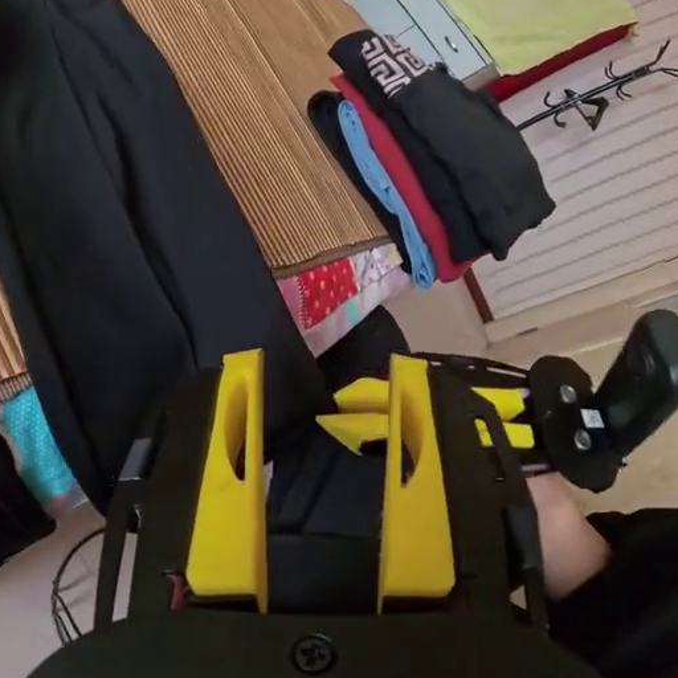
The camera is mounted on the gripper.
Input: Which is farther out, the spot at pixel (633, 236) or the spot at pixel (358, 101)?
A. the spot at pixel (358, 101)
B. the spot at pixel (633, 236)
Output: B
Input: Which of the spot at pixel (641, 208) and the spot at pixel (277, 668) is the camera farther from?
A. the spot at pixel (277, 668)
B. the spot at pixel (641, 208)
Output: B
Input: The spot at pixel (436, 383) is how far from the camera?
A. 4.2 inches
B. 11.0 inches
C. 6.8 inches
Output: A
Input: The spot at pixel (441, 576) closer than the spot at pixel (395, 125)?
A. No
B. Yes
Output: B
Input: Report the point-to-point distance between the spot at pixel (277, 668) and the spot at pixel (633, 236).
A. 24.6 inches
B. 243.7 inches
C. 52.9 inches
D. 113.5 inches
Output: D
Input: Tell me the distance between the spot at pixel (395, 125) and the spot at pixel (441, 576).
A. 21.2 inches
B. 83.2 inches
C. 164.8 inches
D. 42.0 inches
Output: A
